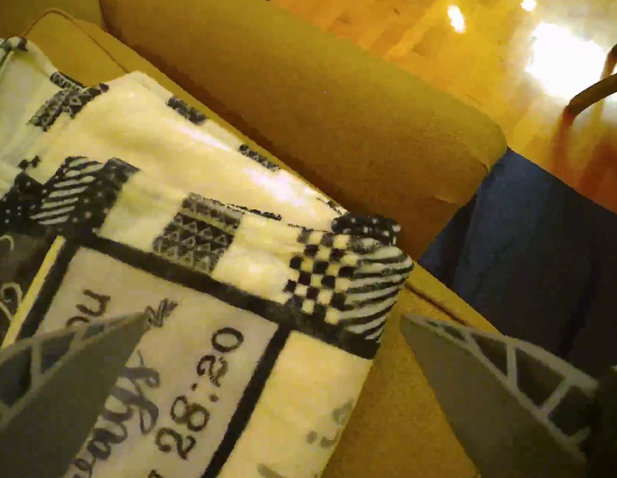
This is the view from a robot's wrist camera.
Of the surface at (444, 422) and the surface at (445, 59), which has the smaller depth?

The surface at (444, 422) is closer to the camera.

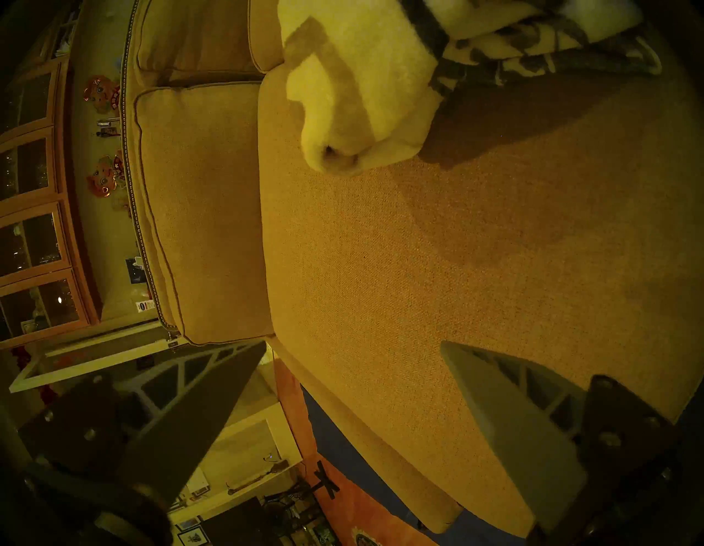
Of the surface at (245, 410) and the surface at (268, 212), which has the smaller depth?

The surface at (268, 212) is closer to the camera.

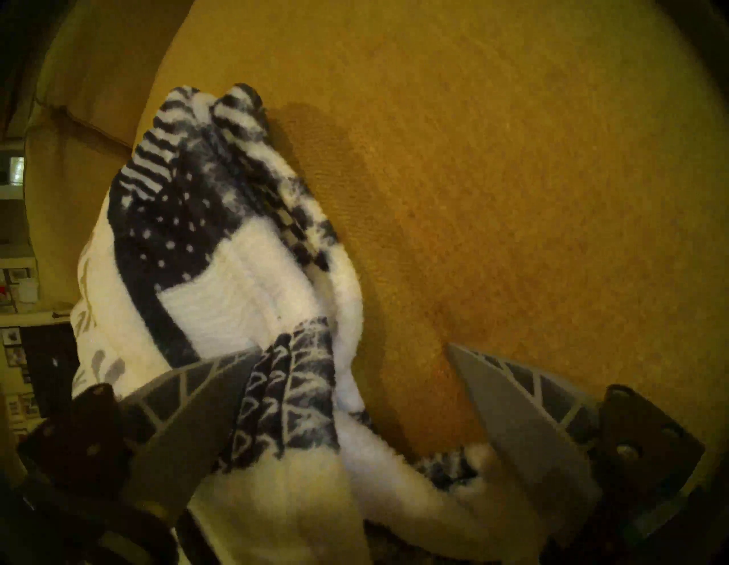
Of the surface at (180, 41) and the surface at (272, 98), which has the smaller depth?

The surface at (272, 98) is closer to the camera.

